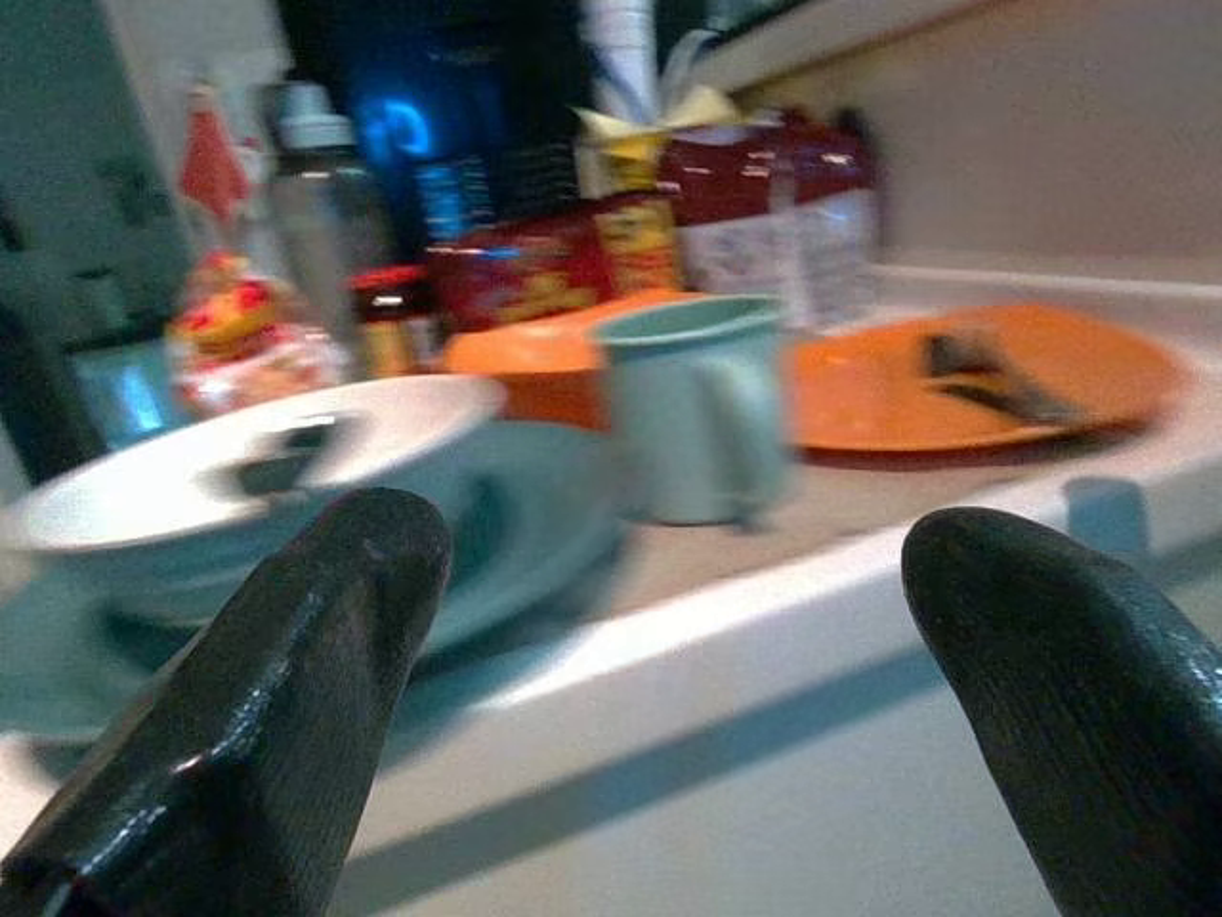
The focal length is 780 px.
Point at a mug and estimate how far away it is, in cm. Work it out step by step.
Pixel: (697, 405)
Edges: (607, 420), (787, 409)
Size in the image = sqrt((787 - 607)^2 + (420 - 409)^2) = 180 px
True size ≈ 7.1 cm
Depth = focal length * true size / size in the image = 780 * 7.1 / 180 = 30.8 cm
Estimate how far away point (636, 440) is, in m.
0.305
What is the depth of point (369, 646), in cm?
7.7
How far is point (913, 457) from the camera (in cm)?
33.5
